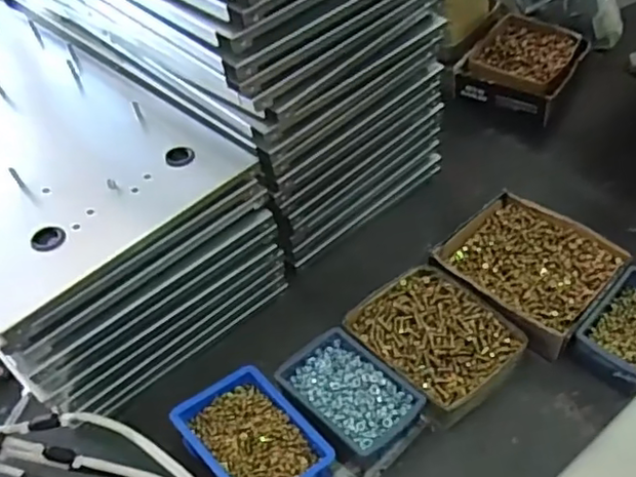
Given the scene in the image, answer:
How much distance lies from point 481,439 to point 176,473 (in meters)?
0.316

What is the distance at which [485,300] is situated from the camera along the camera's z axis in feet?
2.436

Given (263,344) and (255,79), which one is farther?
(263,344)

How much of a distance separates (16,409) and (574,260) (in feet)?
2.182

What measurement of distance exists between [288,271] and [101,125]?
0.256 m

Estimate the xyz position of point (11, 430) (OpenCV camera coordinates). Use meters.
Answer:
(-0.294, 0.192, 0.658)

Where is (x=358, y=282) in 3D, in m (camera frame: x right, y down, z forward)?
(0.060, 0.064, 0.890)

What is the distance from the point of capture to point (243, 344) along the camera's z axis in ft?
2.548

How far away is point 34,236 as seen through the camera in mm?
649

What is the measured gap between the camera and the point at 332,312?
2.813ft

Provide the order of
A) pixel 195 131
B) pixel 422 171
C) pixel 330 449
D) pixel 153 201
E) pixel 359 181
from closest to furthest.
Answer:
1. pixel 330 449
2. pixel 153 201
3. pixel 195 131
4. pixel 359 181
5. pixel 422 171

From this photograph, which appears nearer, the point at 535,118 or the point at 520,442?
the point at 520,442

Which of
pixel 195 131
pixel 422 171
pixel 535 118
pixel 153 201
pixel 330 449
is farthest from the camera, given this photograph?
pixel 535 118

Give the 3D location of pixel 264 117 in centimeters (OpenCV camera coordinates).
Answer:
(-4.9, -11.8, 69.0)

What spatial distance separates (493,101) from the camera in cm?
109.7

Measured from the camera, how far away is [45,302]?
1.965ft

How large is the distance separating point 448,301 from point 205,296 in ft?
0.924

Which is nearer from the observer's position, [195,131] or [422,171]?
[195,131]

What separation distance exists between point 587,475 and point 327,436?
25.6cm

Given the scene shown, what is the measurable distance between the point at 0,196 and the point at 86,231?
0.106 m

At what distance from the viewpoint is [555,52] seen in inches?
44.50

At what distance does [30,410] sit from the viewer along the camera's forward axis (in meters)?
0.674

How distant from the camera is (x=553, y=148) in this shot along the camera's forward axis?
103.5cm
